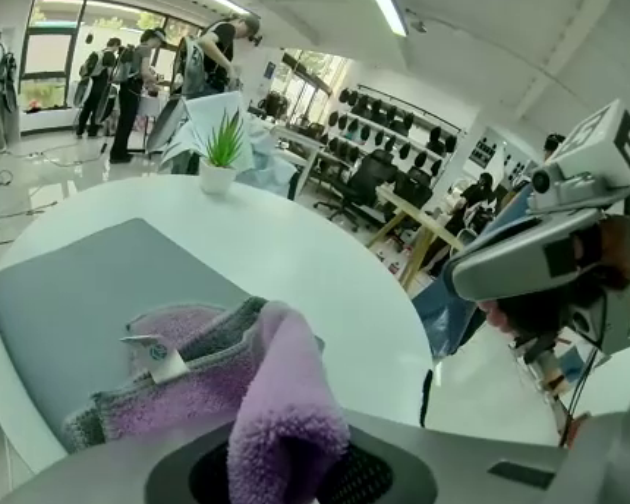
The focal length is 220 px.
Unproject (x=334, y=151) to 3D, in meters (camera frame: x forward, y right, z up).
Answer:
(3.920, 0.375, 1.787)

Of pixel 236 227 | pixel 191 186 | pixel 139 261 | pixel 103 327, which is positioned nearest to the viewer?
pixel 103 327

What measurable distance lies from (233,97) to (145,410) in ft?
3.839

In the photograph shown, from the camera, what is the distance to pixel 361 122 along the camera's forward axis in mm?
3584

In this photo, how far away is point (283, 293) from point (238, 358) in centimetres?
11.1

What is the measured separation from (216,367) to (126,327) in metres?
0.064

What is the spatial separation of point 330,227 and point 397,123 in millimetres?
3791

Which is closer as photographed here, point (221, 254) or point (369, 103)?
point (221, 254)

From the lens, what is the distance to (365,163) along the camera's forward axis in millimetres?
3157

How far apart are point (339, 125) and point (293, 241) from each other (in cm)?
411.7

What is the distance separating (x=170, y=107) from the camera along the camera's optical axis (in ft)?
4.435

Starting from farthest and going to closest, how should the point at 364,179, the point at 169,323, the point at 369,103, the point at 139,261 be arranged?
the point at 369,103 → the point at 364,179 → the point at 139,261 → the point at 169,323

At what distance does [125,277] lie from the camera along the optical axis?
0.410ft

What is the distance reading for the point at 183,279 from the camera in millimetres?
151

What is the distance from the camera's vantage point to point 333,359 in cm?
16.8

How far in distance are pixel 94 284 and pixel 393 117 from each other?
419.1 centimetres

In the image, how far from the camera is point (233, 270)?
206mm

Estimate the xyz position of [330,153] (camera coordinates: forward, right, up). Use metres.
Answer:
(3.963, 0.301, 1.780)

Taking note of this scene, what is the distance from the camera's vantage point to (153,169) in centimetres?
209.4

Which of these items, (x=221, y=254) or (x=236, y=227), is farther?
(x=236, y=227)

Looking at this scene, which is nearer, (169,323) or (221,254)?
(169,323)

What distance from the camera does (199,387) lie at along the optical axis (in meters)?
0.089

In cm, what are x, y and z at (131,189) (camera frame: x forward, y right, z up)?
(25.4, -25.6, 10.2)
